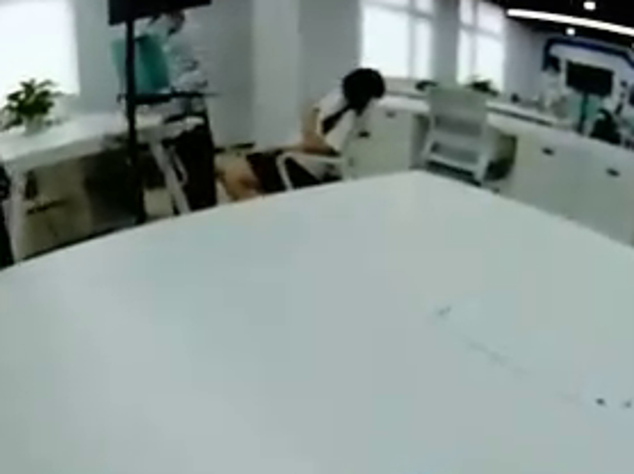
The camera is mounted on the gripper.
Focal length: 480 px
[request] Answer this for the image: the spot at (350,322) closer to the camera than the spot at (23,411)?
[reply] Nope.
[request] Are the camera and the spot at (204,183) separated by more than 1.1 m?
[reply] Yep.
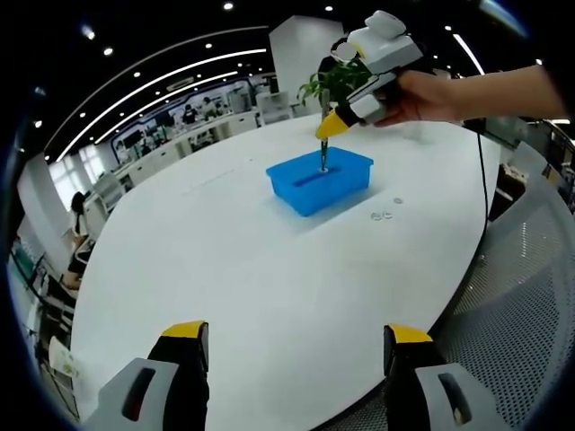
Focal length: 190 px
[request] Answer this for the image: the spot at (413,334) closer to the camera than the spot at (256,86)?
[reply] Yep.
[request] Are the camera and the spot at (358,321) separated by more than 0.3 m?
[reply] Nope.
